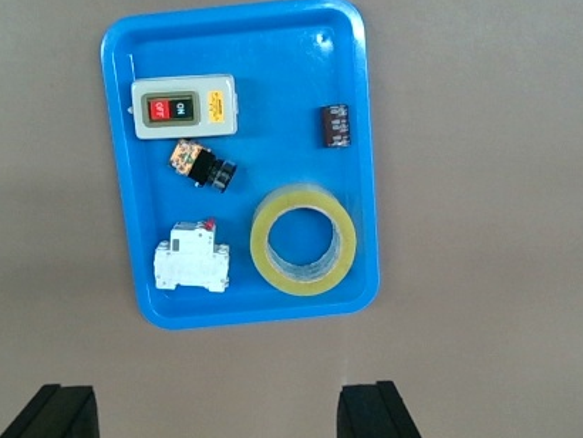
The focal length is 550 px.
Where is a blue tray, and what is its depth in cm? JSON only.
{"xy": [295, 53], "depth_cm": 57.3}
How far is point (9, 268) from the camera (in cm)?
62.4
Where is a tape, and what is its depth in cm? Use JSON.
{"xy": [300, 280], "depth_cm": 58.1}
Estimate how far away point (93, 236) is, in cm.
61.7
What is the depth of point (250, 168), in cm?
60.1
